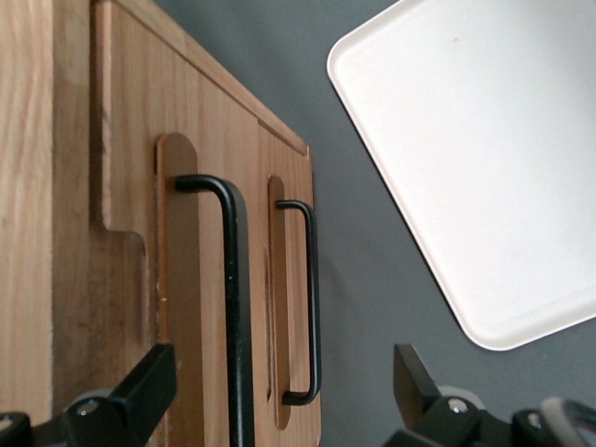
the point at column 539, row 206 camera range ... 0.373 meters
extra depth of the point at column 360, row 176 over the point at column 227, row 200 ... 0.250 meters
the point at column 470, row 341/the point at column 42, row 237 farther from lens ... The point at column 470, row 341
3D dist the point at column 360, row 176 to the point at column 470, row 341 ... 0.215 meters
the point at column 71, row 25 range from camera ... 0.136 meters
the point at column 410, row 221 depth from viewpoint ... 0.410 meters
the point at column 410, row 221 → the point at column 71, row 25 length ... 0.350 meters
